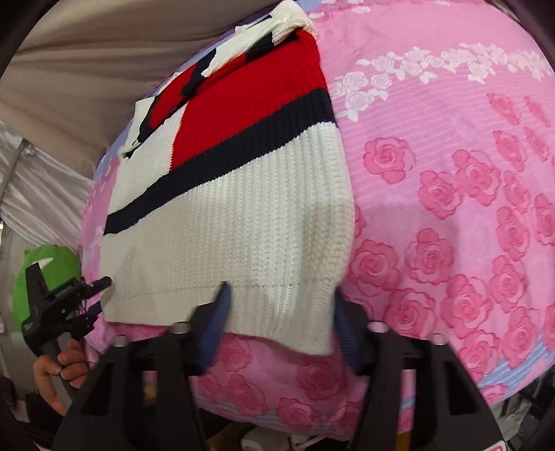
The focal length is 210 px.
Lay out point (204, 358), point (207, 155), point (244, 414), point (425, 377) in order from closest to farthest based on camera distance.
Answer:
1. point (425, 377)
2. point (204, 358)
3. point (244, 414)
4. point (207, 155)

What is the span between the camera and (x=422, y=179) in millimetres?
116

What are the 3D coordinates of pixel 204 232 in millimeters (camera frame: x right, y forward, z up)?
(-61, 171, 1)

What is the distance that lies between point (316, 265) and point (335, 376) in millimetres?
72

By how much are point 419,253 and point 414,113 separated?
0.358 feet

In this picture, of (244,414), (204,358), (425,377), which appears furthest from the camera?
(244,414)

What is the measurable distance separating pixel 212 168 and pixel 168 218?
7.1 centimetres

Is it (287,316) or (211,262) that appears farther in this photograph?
(211,262)

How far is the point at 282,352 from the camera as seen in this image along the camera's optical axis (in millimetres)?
130

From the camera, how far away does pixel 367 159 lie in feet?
0.45

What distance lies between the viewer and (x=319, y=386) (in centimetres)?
11.0

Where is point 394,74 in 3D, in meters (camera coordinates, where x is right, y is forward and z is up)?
(0.107, 0.136, 0.148)

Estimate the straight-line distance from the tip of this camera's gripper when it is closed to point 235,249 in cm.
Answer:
4.7

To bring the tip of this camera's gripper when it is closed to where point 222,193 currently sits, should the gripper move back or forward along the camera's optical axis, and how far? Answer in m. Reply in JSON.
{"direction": "forward", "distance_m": 0.041}

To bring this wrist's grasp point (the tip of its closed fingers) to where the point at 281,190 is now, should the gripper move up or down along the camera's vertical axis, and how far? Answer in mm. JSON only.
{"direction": "up", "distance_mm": 66}

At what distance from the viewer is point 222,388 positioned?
14.0cm

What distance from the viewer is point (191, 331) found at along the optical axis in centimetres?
7.7

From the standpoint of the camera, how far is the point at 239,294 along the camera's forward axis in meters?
0.15

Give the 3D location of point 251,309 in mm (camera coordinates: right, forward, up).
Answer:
(-19, 141, -52)

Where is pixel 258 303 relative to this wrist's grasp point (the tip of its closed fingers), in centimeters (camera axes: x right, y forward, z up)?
(-1.4, 1.0, -1.0)

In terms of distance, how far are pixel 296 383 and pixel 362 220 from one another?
4.56 inches

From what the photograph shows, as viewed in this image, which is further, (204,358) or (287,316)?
(287,316)

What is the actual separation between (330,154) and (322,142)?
0.040 feet

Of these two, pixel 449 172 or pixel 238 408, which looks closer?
pixel 449 172

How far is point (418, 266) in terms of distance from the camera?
0.11 metres

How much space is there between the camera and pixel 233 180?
0.17 meters

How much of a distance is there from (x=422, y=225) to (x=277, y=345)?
12.2cm
